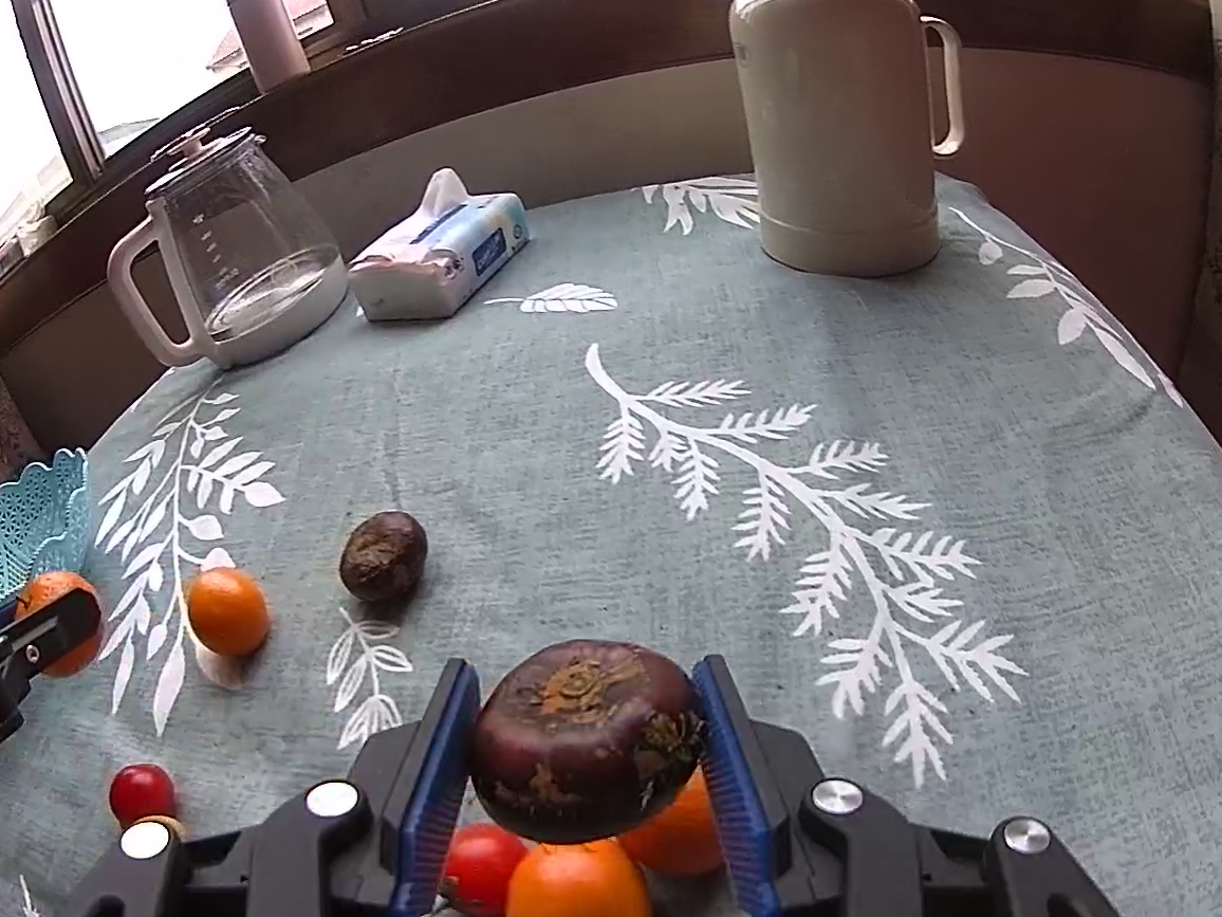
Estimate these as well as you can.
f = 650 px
In this image, which is closer: the tomato or the dark purple mangosteen? That's the dark purple mangosteen.
Grasp planning: width of the dark purple mangosteen, in centimeters? Something like 3.9 cm.
